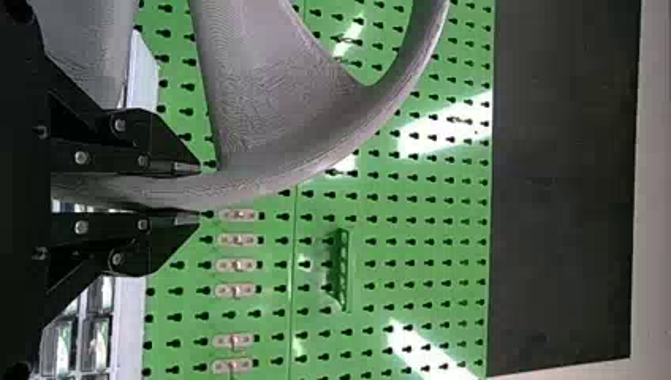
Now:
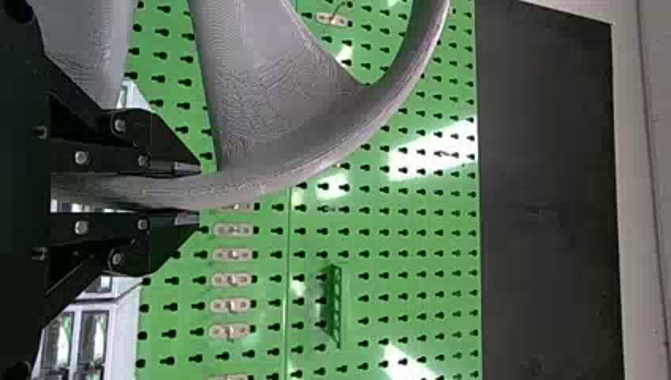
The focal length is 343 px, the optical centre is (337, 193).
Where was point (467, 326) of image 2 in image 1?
[474, 295]
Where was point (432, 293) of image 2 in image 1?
[440, 261]
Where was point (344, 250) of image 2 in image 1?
[351, 215]
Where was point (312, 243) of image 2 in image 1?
[319, 206]
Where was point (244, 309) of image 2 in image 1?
[250, 269]
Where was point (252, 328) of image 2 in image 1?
[258, 289]
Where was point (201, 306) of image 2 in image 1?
[207, 265]
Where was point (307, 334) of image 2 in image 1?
[313, 297]
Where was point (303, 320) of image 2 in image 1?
[309, 283]
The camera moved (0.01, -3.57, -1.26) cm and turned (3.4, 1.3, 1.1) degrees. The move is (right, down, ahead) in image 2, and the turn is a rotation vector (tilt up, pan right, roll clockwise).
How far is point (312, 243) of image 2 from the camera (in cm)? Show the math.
Match in image 1: (319, 206)
Lens distortion: small
Corrected for the turn = (319, 206) rotated by (-3.4, -1.3, -1.1) degrees = (312, 227)
Disparity in y = 227 - 243 = -16 px
Pixels from centre = 227 - 193 = 34 px
Depth = (focal length * move down - pixels from centre * move ahead) / disparity = (343 * (-3.57) - 34 * (-1.26)) / (-16) = (-1224.51 - (-42.84)) / (-16) = -1181.67 / (-16) = 73.9 cm
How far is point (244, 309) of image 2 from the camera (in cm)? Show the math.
Match in image 1: (250, 269)
Lens distortion: small
Corrected for the turn = (250, 269) rotated by (-3.4, -1.3, -1.1) degrees = (242, 293)
Disparity in y = 293 - 309 = -16 px
Pixels from centre = 293 - 193 = 100 px
Depth = (focal length * move down - pixels from centre * move ahead) / disparity = (343 * (-3.57) - 100 * (-1.26)) / (-16) = (-1224.51 - (-126)) / (-16) = -1098.51 / (-16) = 68.7 cm
